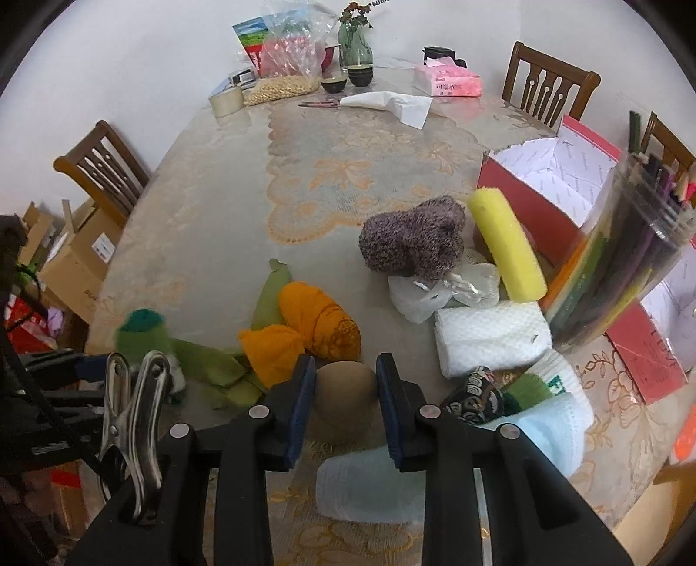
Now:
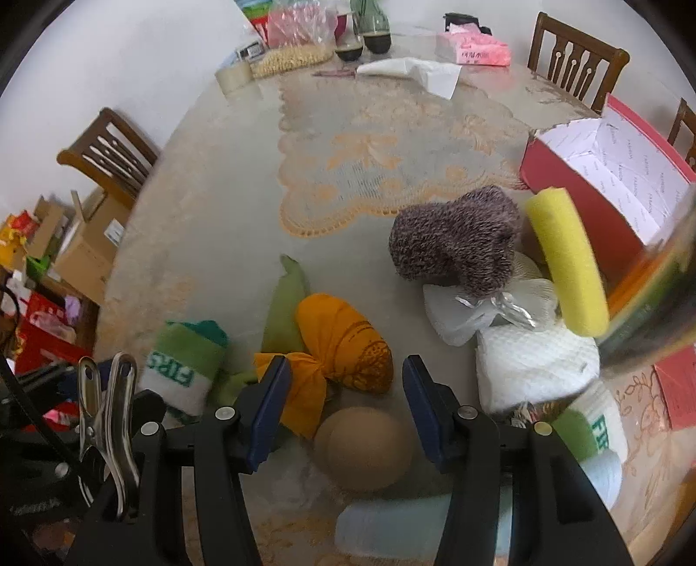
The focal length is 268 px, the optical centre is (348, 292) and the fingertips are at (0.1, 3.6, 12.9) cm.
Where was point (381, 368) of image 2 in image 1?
[353, 339]
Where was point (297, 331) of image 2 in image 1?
[280, 311]
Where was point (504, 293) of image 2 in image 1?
[453, 274]
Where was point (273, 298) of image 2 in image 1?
[261, 294]
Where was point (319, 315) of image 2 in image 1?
[300, 295]
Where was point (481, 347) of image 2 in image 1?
[438, 322]
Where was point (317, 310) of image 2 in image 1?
[299, 292]
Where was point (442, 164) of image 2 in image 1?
[409, 184]
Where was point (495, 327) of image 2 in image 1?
[450, 308]
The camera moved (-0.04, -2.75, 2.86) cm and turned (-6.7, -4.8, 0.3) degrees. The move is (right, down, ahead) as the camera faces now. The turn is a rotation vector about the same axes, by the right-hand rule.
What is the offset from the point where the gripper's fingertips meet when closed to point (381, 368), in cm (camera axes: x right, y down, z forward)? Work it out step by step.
Same point in image 1: (353, 339)
Lens distortion: small
Without the rotation = (353, 339) rotated by (6.7, 4.8, -0.3) degrees = (376, 307)
Shift in y = 307 − 368 = -61 px
Pixels from centre = 307 − 292 = 15 px
Depth = (focal length × move down − pixels from centre × move ahead) ÷ shift = (268 × (-2.75) − 15 × 2.86) ÷ (-61) = (-737 − 42.9) ÷ (-61) = -779.9 ÷ (-61) = 12.8 cm
Right of the camera ≈ 1.6 cm
Down from the camera ≈ 3.8 cm
From the fingertips = (right, down, depth) − fingertips = (1.6, 3.8, 12.8) − (0.1, 3.6, 12.9) = (1.5, 0.2, -0.1) cm
Would the fingertips close on that exact spot? yes
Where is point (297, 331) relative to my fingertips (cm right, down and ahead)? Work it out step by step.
Same point in image 1: (280, 311)
Lens distortion: small
Without the rotation = (280, 311) rotated by (6.7, 4.8, -0.3) degrees = (304, 280)
Shift in y = 280 − 331 = -51 px
Pixels from centre = 280 − 292 = -12 px
Depth = (focal length × move down − pixels from centre × move ahead) ÷ shift = (268 × (-2.75) − (-12) × 2.86) ÷ (-51) = (-737 − (-34.32)) ÷ (-51) = -702.68 ÷ (-51) = 13.8 cm
Right of the camera = (x − centre x) × depth ÷ focal length = (297 − 348) × 13.8 ÷ 268 = -2.6 cm
Down from the camera = (y − centre y) × depth ÷ focal length = (331 − 292) × 13.8 ÷ 268 = 2.0 cm
From the fingertips = (right, down, depth) − fingertips = (-2.6, 2.0, 13.8) − (0.1, 3.6, 12.9) = (-2.7, -1.6, 0.9) cm
Would the fingertips close on that exact spot? maybe
